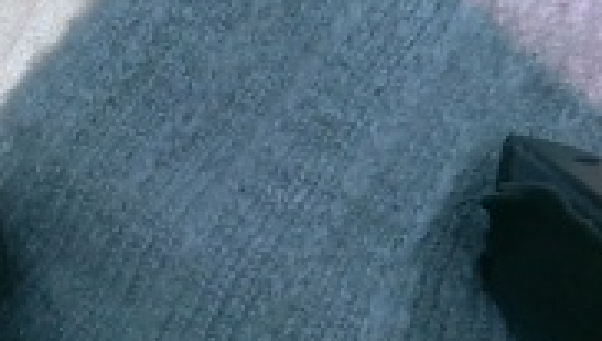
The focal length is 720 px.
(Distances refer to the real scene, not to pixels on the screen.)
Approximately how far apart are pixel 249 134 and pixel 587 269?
0.158 feet

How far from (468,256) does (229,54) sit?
0.047m

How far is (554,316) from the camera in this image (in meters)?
0.091

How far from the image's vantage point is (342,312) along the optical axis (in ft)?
0.327

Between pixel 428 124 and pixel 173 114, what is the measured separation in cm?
3.8

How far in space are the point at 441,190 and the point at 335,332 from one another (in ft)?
0.088

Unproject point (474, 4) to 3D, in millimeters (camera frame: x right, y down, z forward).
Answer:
(27, -27, 122)

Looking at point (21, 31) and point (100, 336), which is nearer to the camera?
point (100, 336)

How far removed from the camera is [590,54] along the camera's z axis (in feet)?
0.404

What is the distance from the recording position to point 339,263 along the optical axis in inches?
4.02

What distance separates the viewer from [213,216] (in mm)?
102

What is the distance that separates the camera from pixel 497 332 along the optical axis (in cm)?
10.5

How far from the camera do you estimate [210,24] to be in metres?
0.114

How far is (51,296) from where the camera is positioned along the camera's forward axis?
3.75 inches

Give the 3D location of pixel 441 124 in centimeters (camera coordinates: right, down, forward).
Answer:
(2.1, -0.7, 11.3)

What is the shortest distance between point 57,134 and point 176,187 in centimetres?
2.0

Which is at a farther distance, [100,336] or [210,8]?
[210,8]

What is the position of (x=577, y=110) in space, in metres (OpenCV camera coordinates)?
(0.042, -0.009, 0.120)

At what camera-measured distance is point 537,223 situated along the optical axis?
0.308ft
